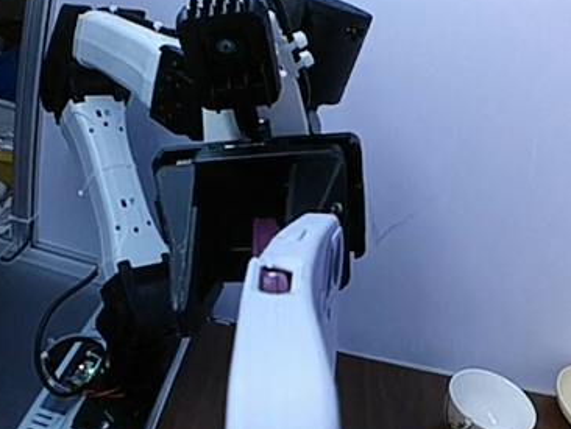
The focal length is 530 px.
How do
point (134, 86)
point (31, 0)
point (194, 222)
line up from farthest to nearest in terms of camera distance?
point (31, 0) > point (134, 86) > point (194, 222)

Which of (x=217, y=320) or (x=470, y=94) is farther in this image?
(x=217, y=320)

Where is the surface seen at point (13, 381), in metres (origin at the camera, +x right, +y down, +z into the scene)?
(-0.292, 0.175, 0.494)

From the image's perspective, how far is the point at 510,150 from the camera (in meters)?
0.64

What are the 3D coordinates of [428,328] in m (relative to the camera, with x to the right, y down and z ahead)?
(0.209, 0.165, 0.742)

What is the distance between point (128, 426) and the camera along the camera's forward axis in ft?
1.57

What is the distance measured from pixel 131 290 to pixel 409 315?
0.42m

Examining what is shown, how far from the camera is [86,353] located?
571 mm

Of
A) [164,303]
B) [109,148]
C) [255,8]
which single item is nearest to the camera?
[255,8]

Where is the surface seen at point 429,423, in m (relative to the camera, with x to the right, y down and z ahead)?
(0.178, 0.254, 0.597)

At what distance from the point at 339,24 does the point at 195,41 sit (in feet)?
0.36

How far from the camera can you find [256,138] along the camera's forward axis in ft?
0.81

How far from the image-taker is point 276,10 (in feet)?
0.68

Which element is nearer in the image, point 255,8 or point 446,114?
point 255,8

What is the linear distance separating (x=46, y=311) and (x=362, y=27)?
52.5 centimetres

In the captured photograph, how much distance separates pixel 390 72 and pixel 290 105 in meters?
0.41

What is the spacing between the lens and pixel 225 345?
651 mm

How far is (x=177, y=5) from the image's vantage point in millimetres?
602

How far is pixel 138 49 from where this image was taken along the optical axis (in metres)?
0.41

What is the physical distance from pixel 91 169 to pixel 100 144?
0.088ft

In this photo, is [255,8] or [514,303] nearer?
[255,8]

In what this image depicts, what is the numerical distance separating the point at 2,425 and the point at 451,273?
0.59 meters

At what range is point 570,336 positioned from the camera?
2.408ft
